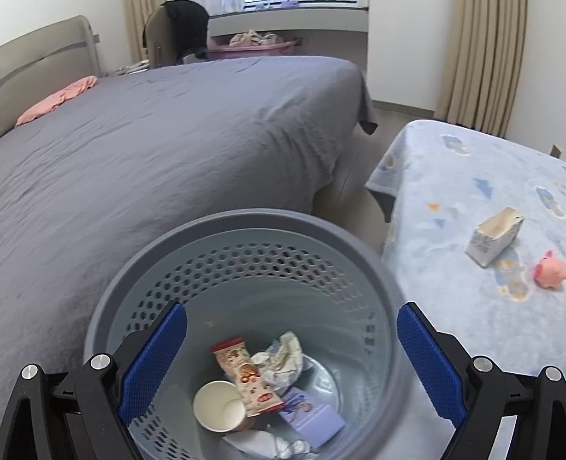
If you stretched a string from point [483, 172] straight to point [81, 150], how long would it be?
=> around 75.8 centimetres
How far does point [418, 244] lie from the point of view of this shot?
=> around 26.7 centimetres
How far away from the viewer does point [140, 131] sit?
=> around 48.8 centimetres
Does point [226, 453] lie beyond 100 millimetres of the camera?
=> yes
